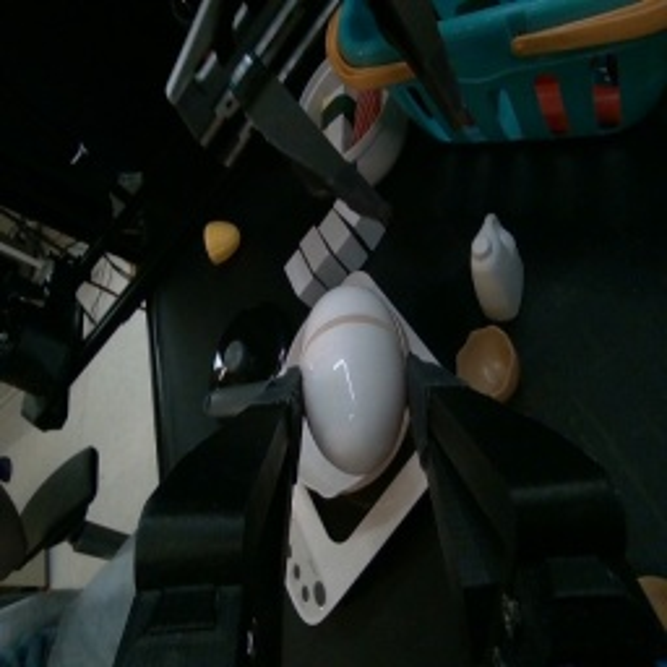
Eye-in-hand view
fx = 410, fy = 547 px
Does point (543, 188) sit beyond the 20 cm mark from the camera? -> Yes.
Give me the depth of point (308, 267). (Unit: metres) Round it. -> Approx. 0.40 m.
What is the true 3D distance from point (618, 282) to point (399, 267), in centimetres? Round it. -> Approx. 17 cm.
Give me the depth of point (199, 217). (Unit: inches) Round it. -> Approx. 24 in.
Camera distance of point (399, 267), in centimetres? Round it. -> Approx. 37 cm.
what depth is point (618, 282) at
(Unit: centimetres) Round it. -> Approx. 26 cm.
